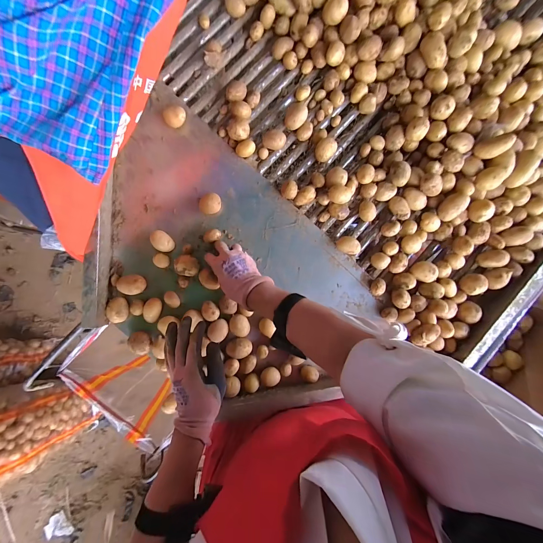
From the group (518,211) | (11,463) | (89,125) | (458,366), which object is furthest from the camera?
(11,463)

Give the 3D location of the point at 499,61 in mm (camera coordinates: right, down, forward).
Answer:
(515, -474, 587)

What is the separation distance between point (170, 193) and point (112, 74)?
0.27m

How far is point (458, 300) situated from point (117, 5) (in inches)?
28.59

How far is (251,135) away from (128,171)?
0.872 ft

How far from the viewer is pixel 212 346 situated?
0.42 metres

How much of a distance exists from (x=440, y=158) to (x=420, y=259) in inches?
8.54

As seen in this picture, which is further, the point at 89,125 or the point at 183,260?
the point at 183,260

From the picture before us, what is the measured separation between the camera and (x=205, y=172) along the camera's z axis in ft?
1.80

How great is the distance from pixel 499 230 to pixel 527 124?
9.37 inches

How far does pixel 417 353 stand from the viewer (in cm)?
26.4

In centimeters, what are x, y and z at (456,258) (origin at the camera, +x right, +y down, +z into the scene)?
(39.9, -2.8, 56.2)

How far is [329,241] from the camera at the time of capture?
1.864 feet

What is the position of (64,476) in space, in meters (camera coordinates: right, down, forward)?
(-0.935, 0.923, 1.172)

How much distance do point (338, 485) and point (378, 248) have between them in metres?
0.49

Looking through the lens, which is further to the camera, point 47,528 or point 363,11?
point 47,528

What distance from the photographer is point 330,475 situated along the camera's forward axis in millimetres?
192

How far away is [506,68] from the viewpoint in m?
0.58

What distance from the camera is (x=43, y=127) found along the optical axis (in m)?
0.30

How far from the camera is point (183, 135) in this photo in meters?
0.55

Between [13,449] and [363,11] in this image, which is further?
[13,449]

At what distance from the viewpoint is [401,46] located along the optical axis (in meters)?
0.53

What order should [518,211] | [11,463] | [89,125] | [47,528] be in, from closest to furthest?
[89,125]
[518,211]
[11,463]
[47,528]
